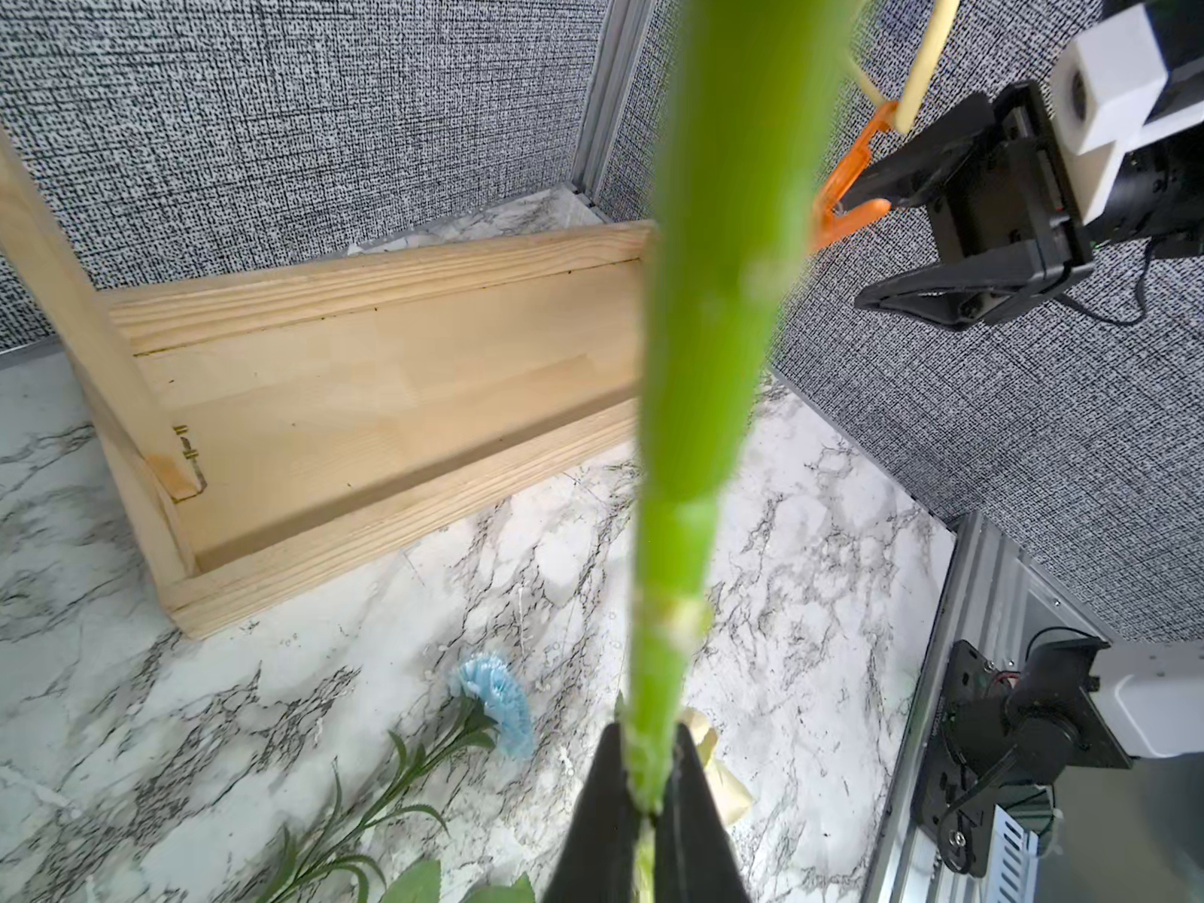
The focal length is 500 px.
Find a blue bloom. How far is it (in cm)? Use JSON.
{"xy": [481, 679], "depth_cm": 31.1}
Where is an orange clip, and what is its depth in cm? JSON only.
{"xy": [878, 211], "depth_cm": 27.8}
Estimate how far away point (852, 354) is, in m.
0.66
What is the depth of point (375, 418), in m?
0.42
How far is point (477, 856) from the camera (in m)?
0.31
